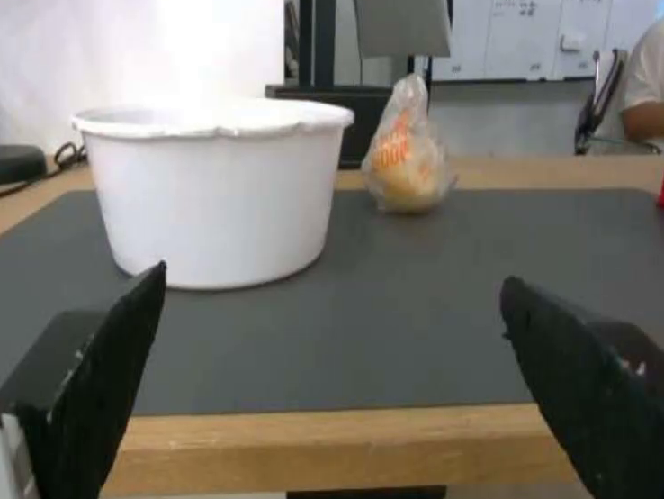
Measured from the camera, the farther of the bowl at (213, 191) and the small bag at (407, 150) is the small bag.
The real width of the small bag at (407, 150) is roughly 8 cm.
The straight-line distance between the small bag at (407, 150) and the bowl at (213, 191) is 24 cm.
